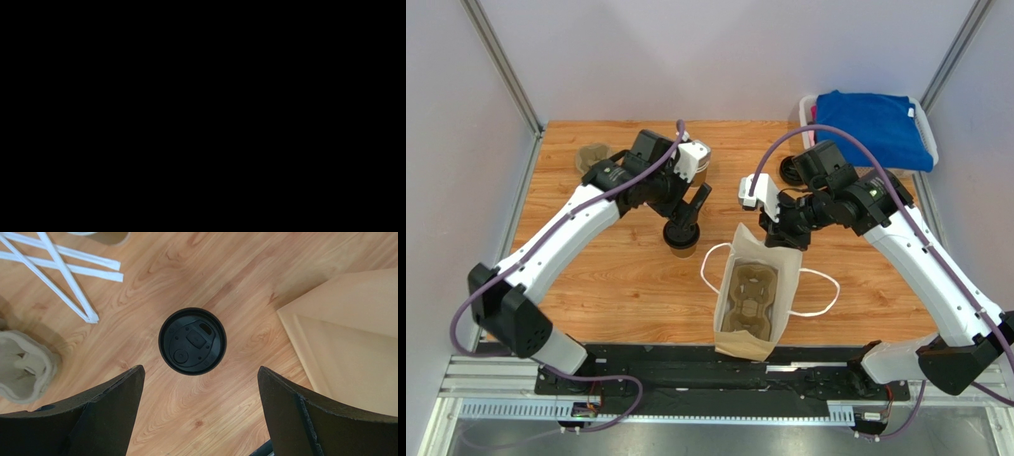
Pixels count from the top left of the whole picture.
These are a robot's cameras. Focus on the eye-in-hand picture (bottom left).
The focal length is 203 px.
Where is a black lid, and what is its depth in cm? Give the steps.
Location: (192, 341)
Edge pixels: (158, 341), (226, 341)
Size in pixels = 226 - 158 = 68 px
Physical size ≈ 8.6 cm
Distance = focal length · physical size / size in pixels = 203 · 8.6 / 68 = 25.7 cm
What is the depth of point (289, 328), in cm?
34.7
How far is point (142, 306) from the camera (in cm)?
34.6
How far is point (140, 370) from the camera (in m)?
0.14
